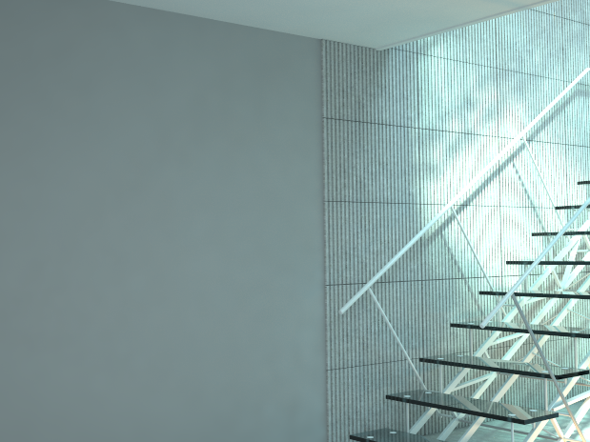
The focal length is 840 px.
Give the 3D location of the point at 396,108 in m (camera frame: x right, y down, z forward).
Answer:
(0.53, -0.59, 4.37)

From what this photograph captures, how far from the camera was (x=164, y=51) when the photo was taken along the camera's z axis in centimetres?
358

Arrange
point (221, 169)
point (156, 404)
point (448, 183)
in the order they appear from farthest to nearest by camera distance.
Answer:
point (448, 183) > point (221, 169) > point (156, 404)

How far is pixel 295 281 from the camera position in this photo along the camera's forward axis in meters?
3.95

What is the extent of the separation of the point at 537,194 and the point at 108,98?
2.78m

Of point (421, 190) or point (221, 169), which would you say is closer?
point (221, 169)

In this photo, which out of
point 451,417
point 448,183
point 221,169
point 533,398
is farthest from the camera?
point 533,398

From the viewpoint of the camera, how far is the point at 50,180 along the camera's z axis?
10.7 feet

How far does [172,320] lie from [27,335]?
61 cm

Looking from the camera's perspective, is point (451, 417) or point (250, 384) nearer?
point (250, 384)

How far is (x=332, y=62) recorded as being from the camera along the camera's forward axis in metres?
4.11

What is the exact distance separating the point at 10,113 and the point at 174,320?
3.49 ft

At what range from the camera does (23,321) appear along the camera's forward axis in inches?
125

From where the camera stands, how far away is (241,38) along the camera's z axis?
3.82 meters

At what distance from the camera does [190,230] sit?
143 inches

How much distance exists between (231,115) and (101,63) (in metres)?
0.63

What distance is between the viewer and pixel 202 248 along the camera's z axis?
3657 millimetres

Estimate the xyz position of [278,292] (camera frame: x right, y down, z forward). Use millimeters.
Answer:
(-74, 330, 3891)

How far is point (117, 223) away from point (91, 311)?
1.20 feet

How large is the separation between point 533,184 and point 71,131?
2882 millimetres

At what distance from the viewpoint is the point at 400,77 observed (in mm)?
4394

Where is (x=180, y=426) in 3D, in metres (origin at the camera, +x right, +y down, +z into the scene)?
(-0.48, 0.86, 3.56)

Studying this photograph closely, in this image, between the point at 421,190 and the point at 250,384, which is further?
the point at 421,190
